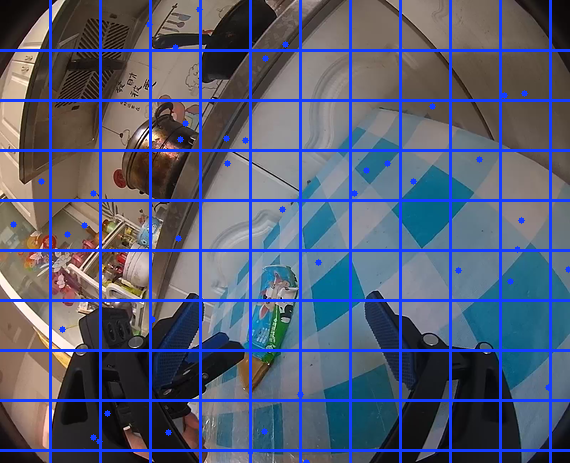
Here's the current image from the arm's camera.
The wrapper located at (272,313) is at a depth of 9 in.
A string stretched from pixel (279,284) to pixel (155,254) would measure 14 in.
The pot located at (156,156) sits 20 in from the camera.
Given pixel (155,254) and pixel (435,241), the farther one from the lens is pixel (155,254).
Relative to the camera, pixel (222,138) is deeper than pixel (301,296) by 3 in.
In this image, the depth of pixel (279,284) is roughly 10 in.
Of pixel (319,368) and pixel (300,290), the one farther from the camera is pixel (300,290).
